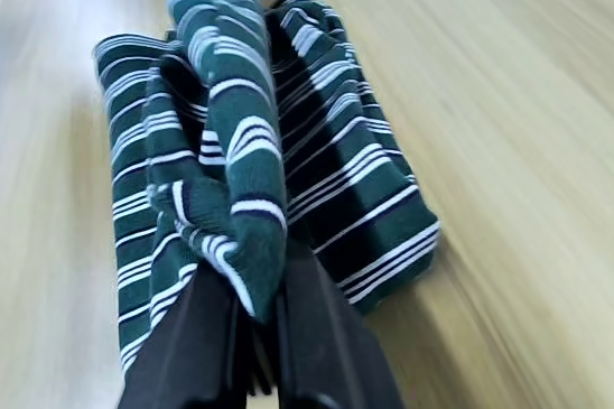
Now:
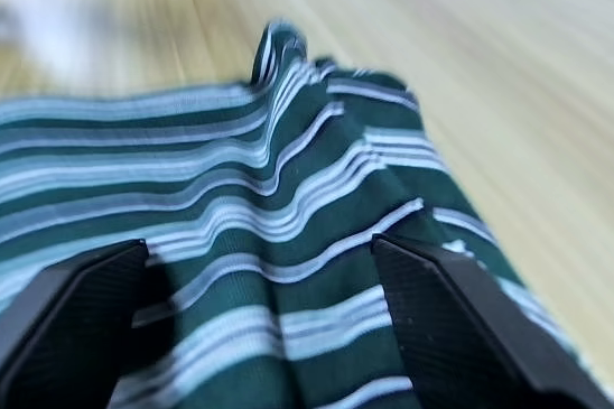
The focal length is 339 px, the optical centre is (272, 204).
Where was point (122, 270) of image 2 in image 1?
on the gripper
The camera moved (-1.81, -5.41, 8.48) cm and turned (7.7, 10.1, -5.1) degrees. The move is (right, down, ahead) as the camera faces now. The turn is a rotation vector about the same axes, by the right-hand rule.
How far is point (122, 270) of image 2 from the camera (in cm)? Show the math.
In image 1: it moves with the camera, so can't triangulate
Depth by eye ≈ 8.5 cm
